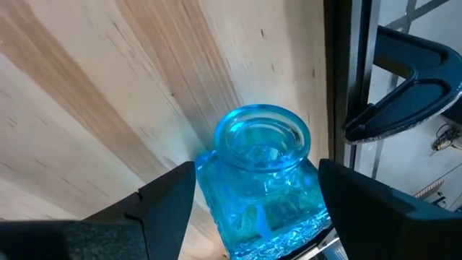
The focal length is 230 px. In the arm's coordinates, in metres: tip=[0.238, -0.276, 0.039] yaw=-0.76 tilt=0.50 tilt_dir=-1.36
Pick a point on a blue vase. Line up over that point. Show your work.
Blue vase: at (257, 172)
Going straight down, the gripper lands at: (240, 145)
Error right in the image ≈ 0.003 m
Error up in the image ≈ -0.009 m
Image right, in the arm's axes = (cos(yaw), sin(yaw)) = (cos(-0.76), sin(-0.76)) = (0.725, -0.689)
Image up, in the arm's axes = (-sin(yaw), cos(yaw)) = (0.689, 0.725)
Move = error right × image right + error up × image up = 0.003 × (0.725, -0.689) + (-0.009) × (0.689, 0.725) = (-0.004, -0.009) m
New position = tip + move = (0.238, -0.276) + (-0.004, -0.009) = (0.234, -0.285) m
Length of the move = √((-0.004)² + (-0.009)²) = 0.010 m
Already lined up (within 0.02 m)? 0.010 < 0.02, so yes
